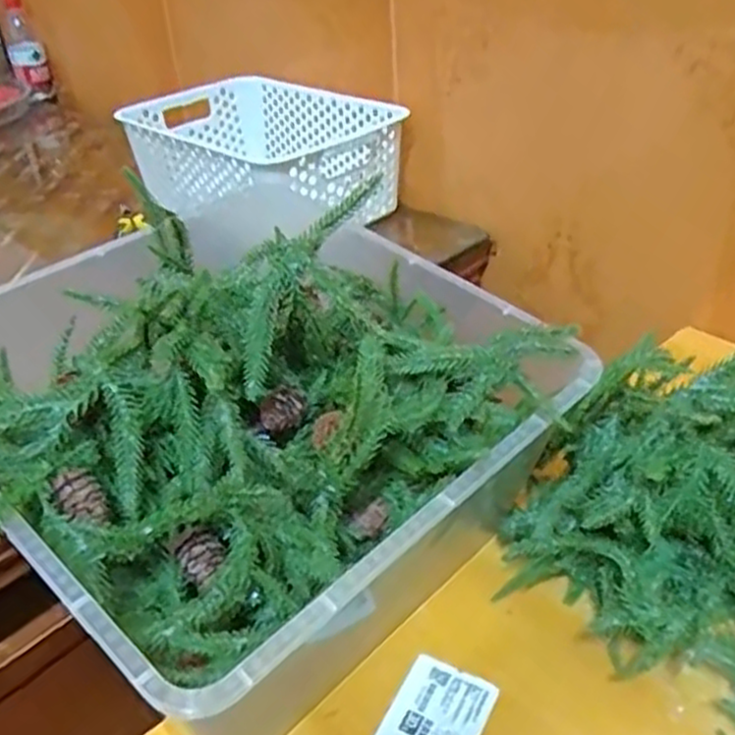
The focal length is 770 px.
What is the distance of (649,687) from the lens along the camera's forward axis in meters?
0.417

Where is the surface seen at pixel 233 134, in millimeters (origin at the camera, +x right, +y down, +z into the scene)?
(-180, -314, 1034)

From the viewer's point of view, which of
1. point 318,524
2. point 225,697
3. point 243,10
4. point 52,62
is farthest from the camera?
point 52,62

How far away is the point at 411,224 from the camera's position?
882mm

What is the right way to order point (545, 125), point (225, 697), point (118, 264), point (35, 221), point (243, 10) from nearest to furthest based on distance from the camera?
point (225, 697), point (118, 264), point (545, 125), point (35, 221), point (243, 10)

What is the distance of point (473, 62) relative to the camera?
0.778 m

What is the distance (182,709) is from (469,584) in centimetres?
24.8

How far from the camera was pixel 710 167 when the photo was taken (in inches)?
25.84

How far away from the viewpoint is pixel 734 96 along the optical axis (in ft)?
2.010

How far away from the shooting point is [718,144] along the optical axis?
0.641 m

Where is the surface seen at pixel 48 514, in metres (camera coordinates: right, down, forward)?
(-0.145, 0.067, 0.349)

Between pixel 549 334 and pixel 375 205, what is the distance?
460 mm

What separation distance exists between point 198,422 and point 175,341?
42 millimetres

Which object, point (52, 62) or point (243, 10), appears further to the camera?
point (52, 62)

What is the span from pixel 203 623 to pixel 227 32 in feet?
4.259

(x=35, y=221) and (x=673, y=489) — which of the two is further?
(x=35, y=221)

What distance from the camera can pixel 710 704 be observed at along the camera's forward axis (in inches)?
16.15

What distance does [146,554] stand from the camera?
0.375m

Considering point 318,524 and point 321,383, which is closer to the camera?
point 318,524

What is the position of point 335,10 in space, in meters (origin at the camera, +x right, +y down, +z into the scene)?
(-0.062, -0.689, 1.483)

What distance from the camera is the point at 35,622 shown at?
617mm

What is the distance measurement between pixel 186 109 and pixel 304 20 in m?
0.545

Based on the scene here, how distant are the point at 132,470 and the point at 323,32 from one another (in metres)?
1.319
